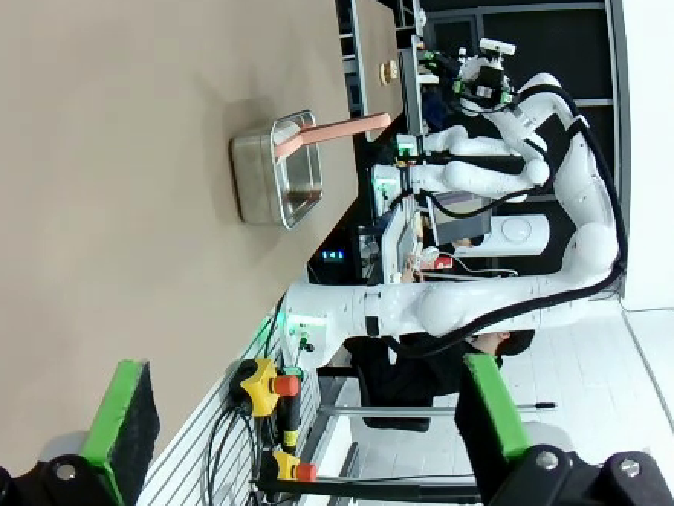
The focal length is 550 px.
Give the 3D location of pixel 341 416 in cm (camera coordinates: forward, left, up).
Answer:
(145.6, -1.6, -44.1)

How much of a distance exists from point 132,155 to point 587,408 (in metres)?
3.406

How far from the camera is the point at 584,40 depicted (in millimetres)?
4039

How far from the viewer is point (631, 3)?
11.720 ft

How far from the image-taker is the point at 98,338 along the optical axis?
1.239ft

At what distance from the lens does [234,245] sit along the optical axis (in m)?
0.615

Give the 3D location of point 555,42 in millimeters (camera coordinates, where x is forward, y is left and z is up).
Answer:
(4123, -1833, 1708)

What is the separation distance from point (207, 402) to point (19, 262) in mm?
584

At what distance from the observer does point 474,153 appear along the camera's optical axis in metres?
2.893

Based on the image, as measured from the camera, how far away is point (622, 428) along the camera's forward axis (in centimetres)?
289.4

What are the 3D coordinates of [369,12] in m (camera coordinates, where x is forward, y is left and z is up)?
(2.264, -0.151, 1.042)

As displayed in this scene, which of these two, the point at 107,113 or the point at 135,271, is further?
the point at 135,271

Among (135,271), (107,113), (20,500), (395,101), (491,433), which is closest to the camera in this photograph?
(20,500)

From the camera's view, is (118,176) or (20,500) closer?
(20,500)

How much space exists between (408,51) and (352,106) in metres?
1.730

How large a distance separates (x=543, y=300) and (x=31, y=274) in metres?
0.884

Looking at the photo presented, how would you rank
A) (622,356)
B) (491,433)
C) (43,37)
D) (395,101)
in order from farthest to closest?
(622,356)
(395,101)
(43,37)
(491,433)

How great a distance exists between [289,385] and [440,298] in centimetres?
35.6

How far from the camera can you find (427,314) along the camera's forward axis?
1.098 metres

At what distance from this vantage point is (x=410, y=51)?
12.456ft

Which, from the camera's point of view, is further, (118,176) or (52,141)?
(118,176)

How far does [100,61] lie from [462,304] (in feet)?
2.777

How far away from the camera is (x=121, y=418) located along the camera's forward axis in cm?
11.5
